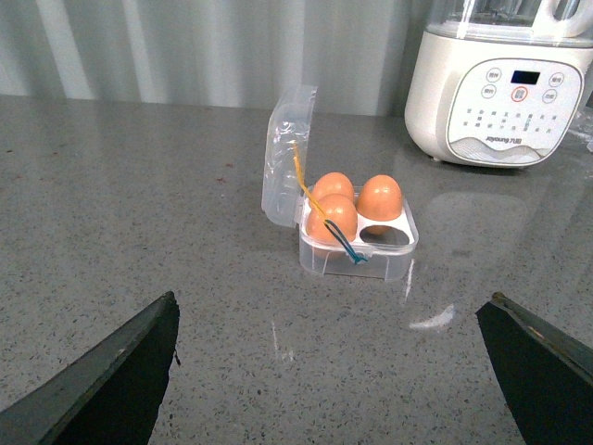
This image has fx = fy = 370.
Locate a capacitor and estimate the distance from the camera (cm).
not in frame
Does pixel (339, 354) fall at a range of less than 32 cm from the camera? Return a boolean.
true
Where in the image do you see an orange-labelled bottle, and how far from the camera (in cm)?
can't see any orange-labelled bottle
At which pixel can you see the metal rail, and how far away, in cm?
metal rail not visible
